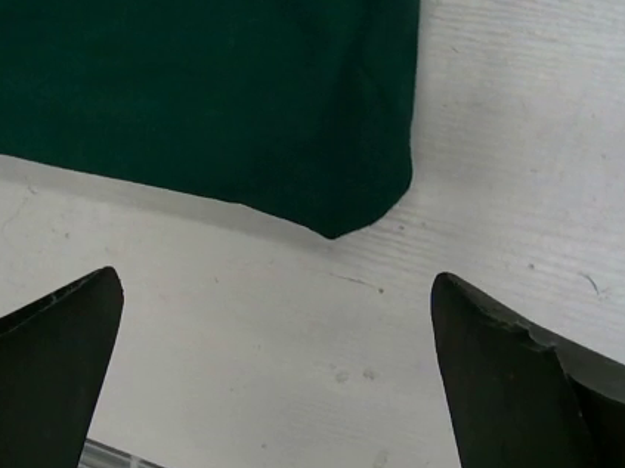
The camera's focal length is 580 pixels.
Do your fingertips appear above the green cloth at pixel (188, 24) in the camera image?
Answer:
no
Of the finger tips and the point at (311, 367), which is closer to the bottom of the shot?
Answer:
the point at (311, 367)
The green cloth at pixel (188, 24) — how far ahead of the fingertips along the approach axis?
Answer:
4.7 in
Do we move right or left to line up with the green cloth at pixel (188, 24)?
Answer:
left
